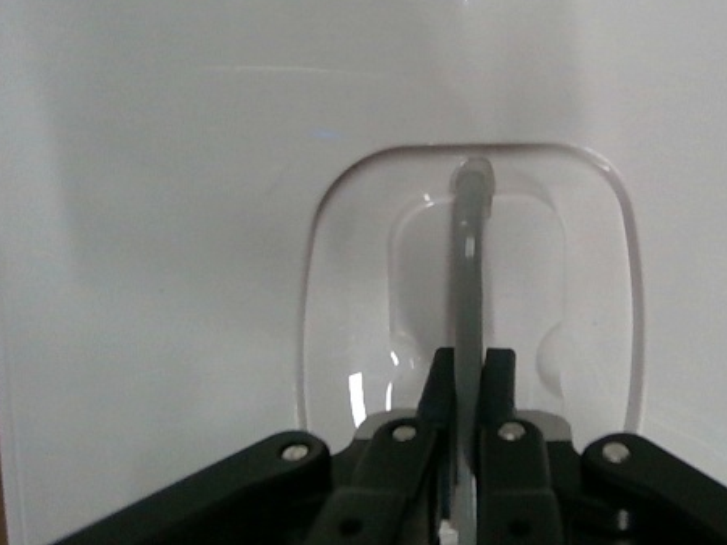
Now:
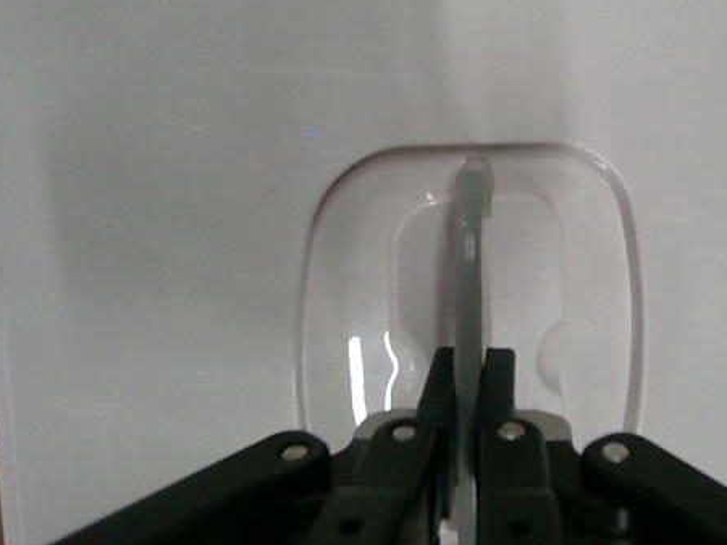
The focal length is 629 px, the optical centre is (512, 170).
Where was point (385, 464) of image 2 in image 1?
on the gripper
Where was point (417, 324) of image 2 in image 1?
moved
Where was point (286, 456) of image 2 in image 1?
on the gripper
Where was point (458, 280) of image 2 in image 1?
moved
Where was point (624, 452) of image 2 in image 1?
on the gripper
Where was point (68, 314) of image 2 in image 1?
out of view
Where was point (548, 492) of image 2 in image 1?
on the gripper
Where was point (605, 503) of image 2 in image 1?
on the gripper
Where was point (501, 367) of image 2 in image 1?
on the gripper
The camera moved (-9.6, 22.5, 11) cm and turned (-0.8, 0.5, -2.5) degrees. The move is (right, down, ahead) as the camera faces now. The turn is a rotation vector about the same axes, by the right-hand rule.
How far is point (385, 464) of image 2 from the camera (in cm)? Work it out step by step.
Same point in image 1: it moves with the camera, so can't triangulate
Depth ≈ 10.7 cm
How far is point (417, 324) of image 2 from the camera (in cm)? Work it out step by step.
Same point in image 1: it moved, so can't triangulate
Depth ≈ 16.6 cm
